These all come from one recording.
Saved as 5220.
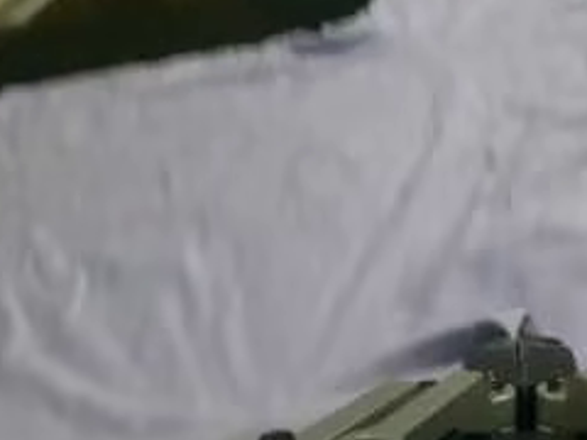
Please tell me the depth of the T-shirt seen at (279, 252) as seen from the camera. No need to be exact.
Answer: It's roughly 444 millimeters from the lens.
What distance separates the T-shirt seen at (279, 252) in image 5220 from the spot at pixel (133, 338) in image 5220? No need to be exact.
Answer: Just about 84 millimeters.
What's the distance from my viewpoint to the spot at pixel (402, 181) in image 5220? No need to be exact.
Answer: 446 millimeters.
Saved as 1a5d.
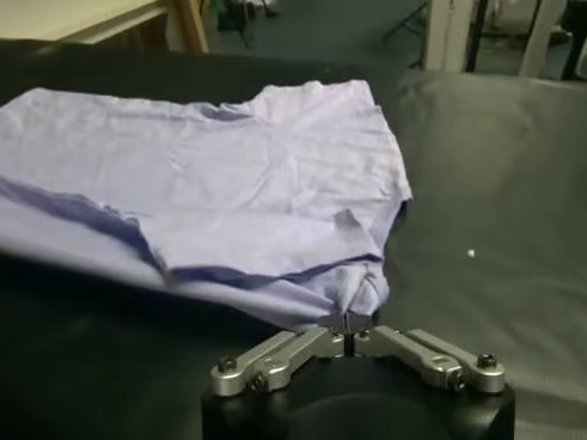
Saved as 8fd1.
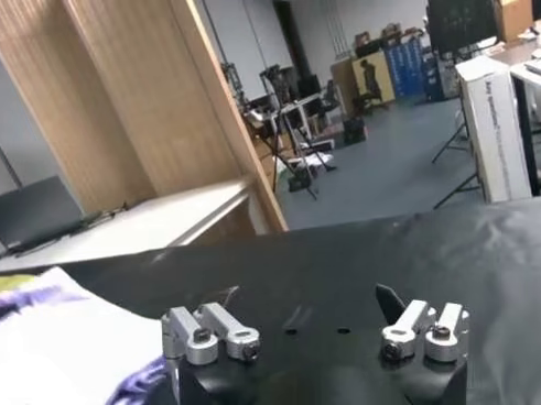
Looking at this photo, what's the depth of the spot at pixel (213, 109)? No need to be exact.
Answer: Depth: 1648 millimeters.
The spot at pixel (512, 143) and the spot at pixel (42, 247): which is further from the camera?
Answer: the spot at pixel (42, 247)
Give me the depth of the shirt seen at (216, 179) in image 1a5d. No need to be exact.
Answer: The camera is 383 millimeters from the shirt seen at (216, 179) in image 1a5d.
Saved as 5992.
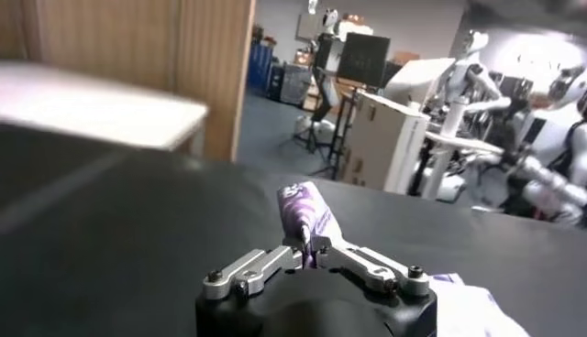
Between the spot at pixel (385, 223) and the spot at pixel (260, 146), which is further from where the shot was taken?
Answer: That would be the spot at pixel (260, 146).
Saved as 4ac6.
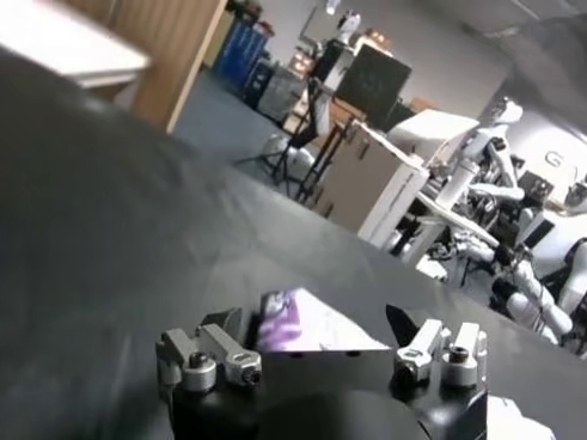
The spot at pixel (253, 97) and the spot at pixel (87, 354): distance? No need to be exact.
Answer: Just about 6664 millimeters.
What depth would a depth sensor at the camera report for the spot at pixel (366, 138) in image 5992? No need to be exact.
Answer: The camera is 1657 millimeters from the spot at pixel (366, 138) in image 5992.
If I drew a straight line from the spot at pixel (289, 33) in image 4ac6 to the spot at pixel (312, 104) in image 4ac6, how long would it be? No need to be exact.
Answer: Approximately 3475 millimeters.
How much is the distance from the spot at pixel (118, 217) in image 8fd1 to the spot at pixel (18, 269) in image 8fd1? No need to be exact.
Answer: Looks like 403 millimeters.
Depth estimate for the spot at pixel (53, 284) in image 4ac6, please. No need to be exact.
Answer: It's 225 millimeters away.
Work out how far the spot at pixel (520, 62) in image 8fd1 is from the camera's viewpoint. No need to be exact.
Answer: Maybe 1456 millimeters.
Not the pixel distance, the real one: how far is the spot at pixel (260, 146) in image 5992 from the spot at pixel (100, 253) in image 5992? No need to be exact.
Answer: approx 3056 millimeters
